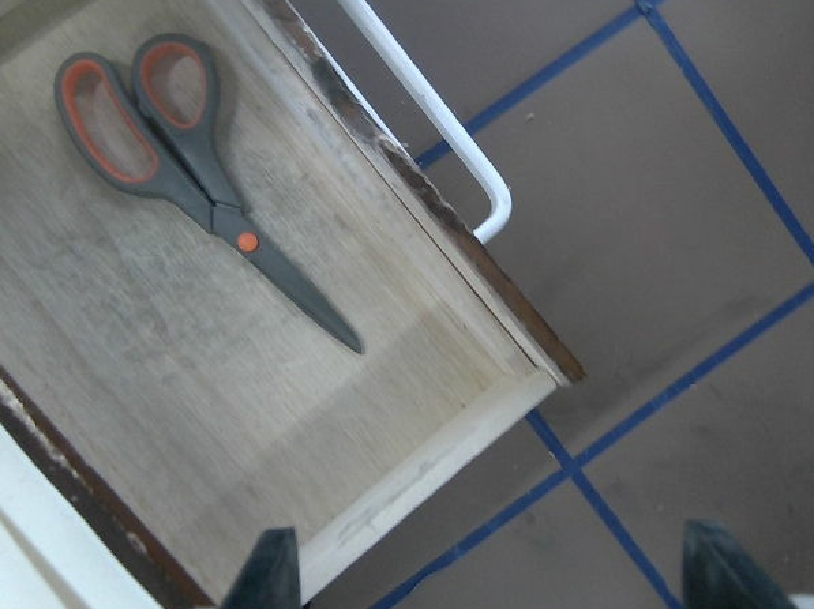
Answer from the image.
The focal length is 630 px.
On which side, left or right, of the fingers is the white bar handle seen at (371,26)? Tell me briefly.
Left, no doubt.
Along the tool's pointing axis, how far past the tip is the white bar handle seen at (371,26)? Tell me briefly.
Around 0.162 metres forward.
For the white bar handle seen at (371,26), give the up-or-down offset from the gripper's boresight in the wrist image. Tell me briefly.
Estimate: 0.178 metres up.
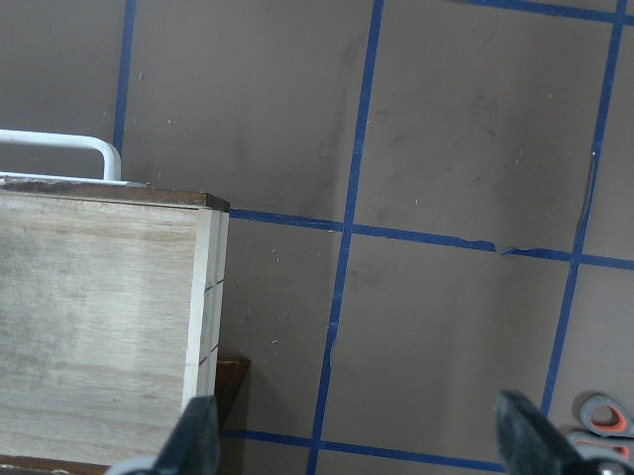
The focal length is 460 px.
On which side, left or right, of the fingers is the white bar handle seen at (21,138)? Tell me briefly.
Left, no doubt.
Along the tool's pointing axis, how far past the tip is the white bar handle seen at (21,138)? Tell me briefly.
Around 0.188 metres forward.
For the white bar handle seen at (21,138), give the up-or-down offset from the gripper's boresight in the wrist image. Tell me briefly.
Estimate: 0.113 metres up.
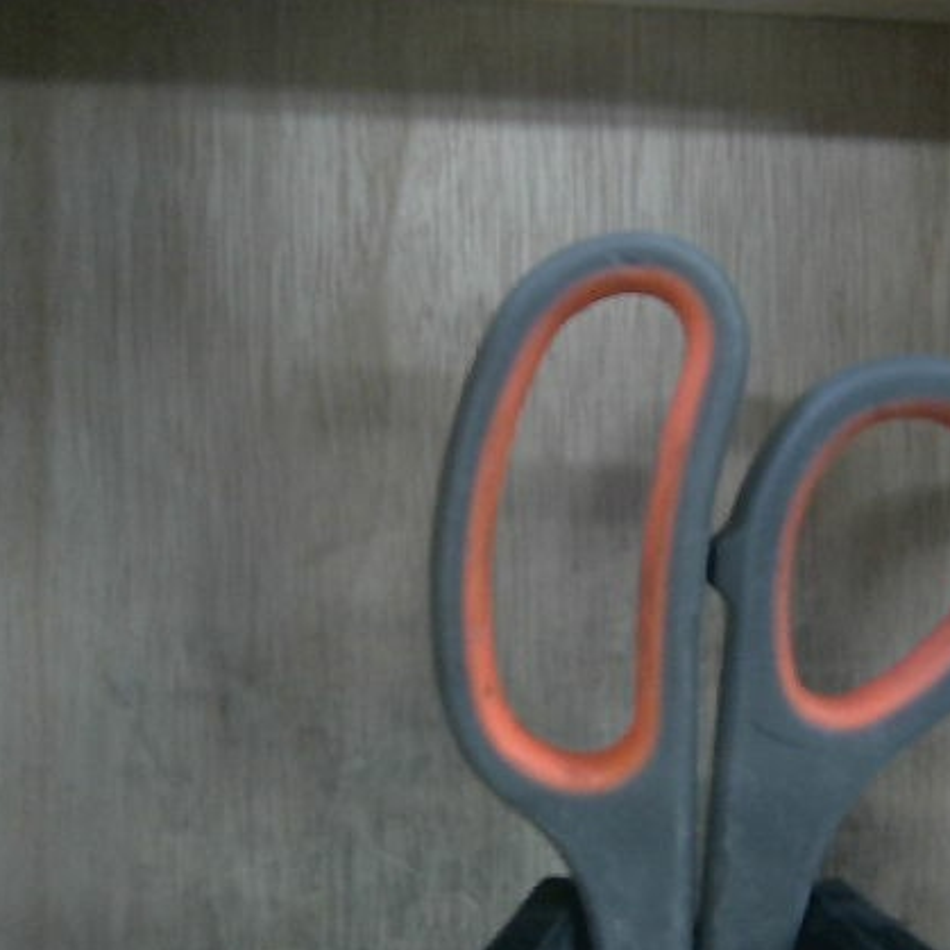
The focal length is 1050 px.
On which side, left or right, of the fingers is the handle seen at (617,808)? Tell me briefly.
Left, no doubt.
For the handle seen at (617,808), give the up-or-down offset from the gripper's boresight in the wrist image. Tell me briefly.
Estimate: 0.028 metres up.
